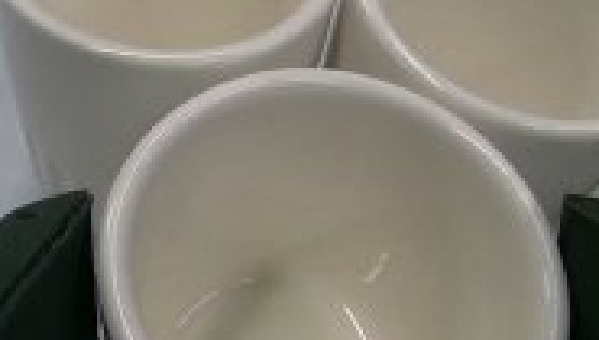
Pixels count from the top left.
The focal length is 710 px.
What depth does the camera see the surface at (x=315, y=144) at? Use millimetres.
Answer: The scene depth at the surface at (x=315, y=144) is 117mm.
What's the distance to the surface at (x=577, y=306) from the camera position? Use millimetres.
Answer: The photo places the surface at (x=577, y=306) at a depth of 90mm.
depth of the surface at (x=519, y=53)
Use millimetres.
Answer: Relative to the camera, the surface at (x=519, y=53) sits at a depth of 163mm.
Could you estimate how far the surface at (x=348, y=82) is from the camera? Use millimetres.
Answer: The photo places the surface at (x=348, y=82) at a depth of 110mm.
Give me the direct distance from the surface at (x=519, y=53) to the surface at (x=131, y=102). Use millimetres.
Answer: A straight line from the surface at (x=519, y=53) to the surface at (x=131, y=102) would be 93mm long.
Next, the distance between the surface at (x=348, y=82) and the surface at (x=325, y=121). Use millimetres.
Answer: Taking depth into account, the surface at (x=348, y=82) and the surface at (x=325, y=121) are 7mm apart.
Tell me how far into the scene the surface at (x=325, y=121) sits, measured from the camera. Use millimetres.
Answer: Judging by eye, the surface at (x=325, y=121) is 113mm from the camera.
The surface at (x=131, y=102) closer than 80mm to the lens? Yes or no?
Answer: no
